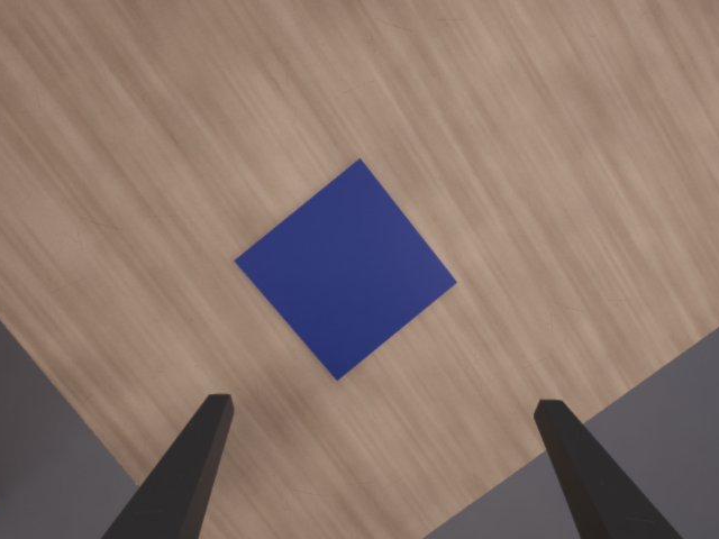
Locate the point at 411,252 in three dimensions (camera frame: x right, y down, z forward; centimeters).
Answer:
(2.5, -0.8, 18.9)

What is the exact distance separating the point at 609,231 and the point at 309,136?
0.516ft

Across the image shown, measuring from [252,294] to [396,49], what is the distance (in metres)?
0.134

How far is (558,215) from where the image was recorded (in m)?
0.196

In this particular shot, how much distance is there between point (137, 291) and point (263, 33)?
132mm

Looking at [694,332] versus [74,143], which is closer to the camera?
[74,143]

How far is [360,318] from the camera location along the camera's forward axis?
18.9 cm

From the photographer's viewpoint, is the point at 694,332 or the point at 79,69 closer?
the point at 79,69

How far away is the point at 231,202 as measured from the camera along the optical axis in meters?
0.181

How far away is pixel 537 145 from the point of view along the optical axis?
0.630 ft

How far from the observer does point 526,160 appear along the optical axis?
0.631 feet

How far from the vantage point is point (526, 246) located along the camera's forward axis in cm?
19.6

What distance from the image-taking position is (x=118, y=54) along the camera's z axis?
172 millimetres

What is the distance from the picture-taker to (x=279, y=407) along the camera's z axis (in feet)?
0.627

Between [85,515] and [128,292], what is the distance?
1362 millimetres

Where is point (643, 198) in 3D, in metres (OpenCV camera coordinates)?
(0.144, -0.036, 0.199)
